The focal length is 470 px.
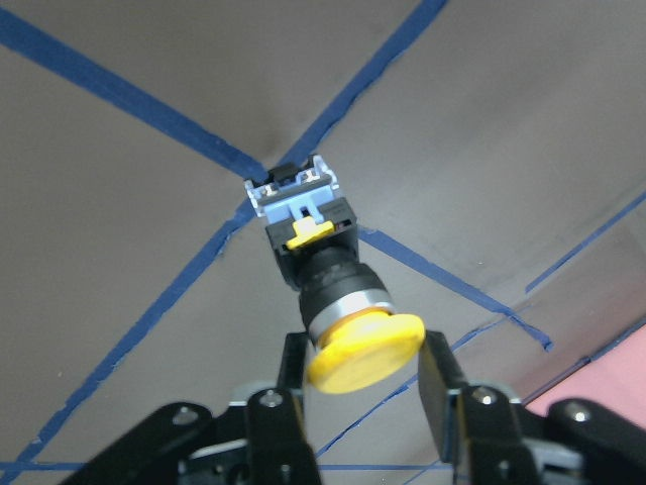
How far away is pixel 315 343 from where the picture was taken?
142 millimetres

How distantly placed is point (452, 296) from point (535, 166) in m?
0.108

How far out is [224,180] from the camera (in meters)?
0.184

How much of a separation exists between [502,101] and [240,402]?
170mm

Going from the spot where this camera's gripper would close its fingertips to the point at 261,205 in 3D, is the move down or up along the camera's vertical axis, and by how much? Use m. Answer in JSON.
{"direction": "up", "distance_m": 0.050}

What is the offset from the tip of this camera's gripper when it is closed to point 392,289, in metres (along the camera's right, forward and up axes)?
(0.025, 0.127, 0.009)

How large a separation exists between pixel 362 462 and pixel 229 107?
0.461 metres

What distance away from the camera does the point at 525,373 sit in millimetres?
503

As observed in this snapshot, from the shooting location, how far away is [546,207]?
0.934 ft

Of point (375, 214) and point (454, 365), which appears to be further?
point (375, 214)

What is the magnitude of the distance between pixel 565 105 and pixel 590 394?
0.413 m

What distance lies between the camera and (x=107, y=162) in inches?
6.33

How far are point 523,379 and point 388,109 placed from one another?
428 mm

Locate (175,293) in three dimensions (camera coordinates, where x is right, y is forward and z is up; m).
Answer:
(-0.072, 0.219, -0.024)

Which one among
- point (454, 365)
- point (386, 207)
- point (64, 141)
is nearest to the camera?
point (454, 365)

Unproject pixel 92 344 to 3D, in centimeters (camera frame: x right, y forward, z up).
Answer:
(-11.3, 22.3, -4.9)

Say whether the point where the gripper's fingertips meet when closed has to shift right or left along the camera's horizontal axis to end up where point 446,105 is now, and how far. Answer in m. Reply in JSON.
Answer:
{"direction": "right", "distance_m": 0.037}

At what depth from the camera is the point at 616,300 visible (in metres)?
0.449

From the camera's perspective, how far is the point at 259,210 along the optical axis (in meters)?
0.157

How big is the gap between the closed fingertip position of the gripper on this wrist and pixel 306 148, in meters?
0.083

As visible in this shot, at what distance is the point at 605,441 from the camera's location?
93mm

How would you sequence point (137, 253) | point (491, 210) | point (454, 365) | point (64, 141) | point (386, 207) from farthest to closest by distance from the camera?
point (491, 210) → point (386, 207) → point (137, 253) → point (64, 141) → point (454, 365)

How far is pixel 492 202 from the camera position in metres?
0.260

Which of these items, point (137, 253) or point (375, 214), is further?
point (375, 214)

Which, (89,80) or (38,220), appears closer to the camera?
(89,80)

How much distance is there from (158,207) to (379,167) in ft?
0.308

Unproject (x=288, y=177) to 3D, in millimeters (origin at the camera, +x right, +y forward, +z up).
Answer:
(-15, 159, 21)
